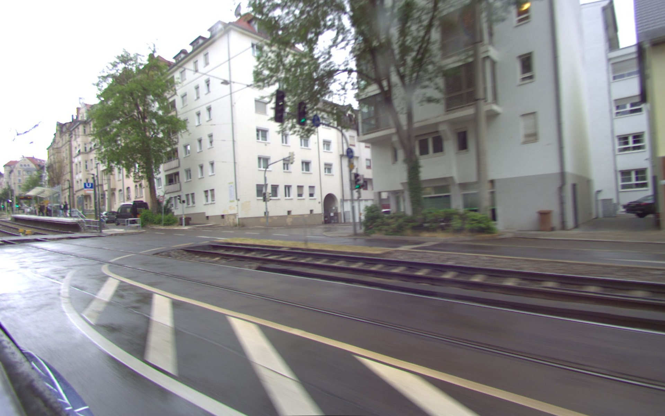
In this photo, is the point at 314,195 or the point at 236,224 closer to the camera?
the point at 236,224

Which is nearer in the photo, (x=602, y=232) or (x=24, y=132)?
(x=602, y=232)

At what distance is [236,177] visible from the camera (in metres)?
32.3

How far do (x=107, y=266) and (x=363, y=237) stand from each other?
415 inches

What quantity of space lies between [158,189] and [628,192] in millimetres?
50841

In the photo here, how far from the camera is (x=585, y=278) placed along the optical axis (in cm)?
649

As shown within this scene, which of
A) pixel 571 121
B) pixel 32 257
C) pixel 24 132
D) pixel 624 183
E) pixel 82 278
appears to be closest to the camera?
pixel 82 278

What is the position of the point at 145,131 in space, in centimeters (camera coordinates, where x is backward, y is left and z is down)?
(-3544, 1866, -753)

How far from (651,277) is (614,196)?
27.7 metres

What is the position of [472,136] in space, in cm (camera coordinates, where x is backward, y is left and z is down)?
(-1765, -743, -348)

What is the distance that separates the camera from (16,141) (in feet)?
70.6

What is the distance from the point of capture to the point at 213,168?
116 ft

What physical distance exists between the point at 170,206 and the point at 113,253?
3256cm

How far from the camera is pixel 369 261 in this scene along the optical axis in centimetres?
942

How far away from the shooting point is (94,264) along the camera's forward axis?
9680mm

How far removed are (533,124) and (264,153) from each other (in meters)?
24.3

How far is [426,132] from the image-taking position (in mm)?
18957

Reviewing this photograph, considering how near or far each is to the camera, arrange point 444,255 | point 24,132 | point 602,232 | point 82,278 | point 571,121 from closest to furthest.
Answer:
1. point 82,278
2. point 444,255
3. point 602,232
4. point 571,121
5. point 24,132

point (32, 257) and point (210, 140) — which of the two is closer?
point (32, 257)

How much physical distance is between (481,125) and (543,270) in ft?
28.9

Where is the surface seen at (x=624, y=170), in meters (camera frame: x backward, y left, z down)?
(-31.98, -27.52, -3.25)

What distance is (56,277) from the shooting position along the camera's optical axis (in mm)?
7928

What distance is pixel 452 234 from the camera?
559 inches
